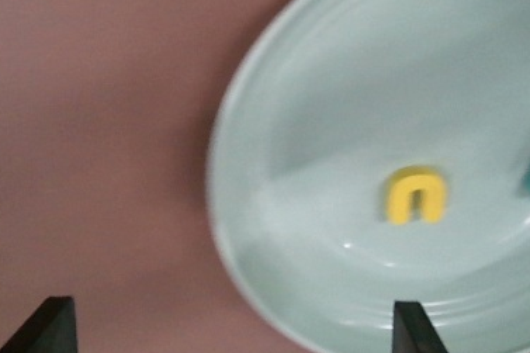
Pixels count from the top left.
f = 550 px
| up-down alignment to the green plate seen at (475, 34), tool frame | 85 mm up. |
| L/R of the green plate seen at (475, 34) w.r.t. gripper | Right. |
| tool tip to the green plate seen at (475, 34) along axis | 56 mm. |
